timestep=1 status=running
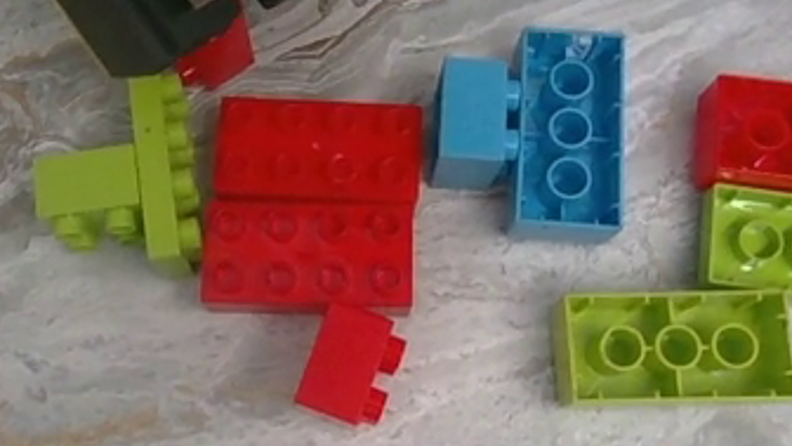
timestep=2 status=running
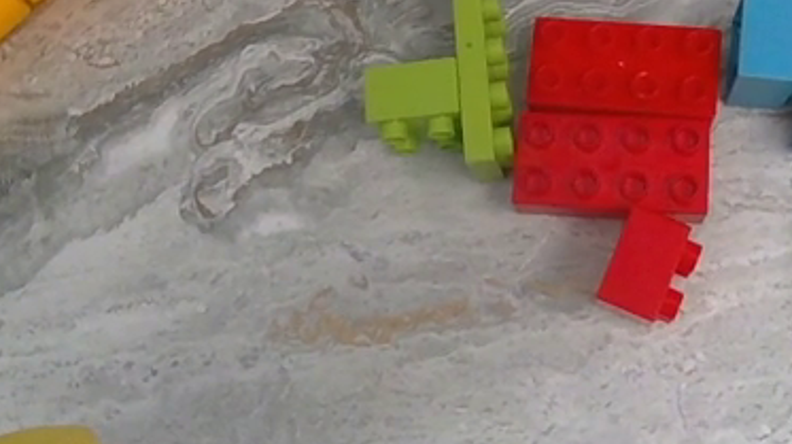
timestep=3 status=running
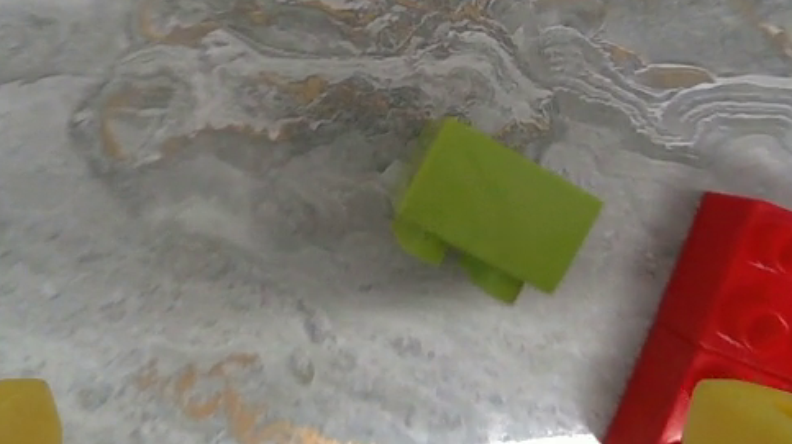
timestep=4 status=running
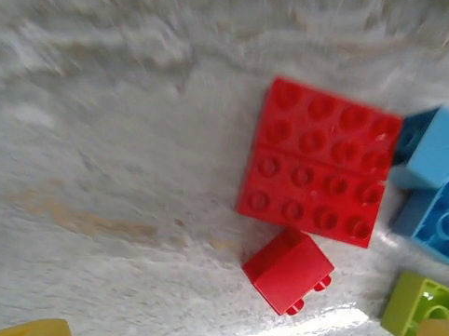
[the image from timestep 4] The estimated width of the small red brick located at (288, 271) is 3.2 centimeters.
